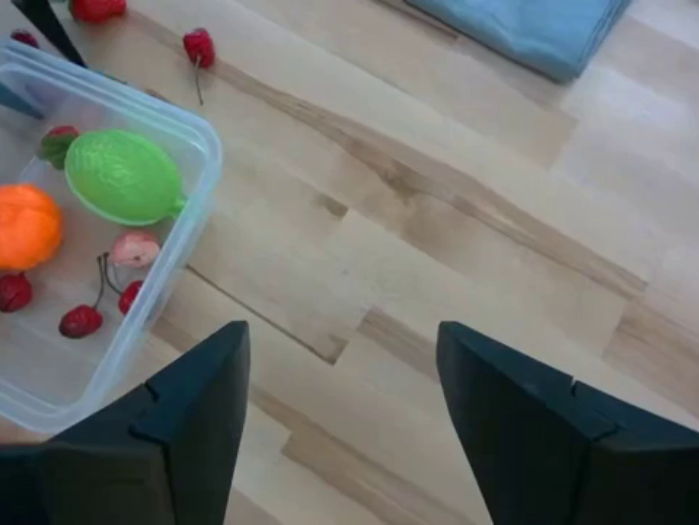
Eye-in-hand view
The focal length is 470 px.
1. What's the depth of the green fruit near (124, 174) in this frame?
Its depth is about 24.9 cm.
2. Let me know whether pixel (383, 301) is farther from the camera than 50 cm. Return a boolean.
false
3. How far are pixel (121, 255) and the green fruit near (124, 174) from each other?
Approximately 4.8 cm.
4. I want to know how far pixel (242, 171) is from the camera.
The camera is 30.5 cm from pixel (242, 171).
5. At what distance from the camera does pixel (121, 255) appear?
Pixel (121, 255) sits about 26.6 cm away.
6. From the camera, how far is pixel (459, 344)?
Depth: 9.6 cm.
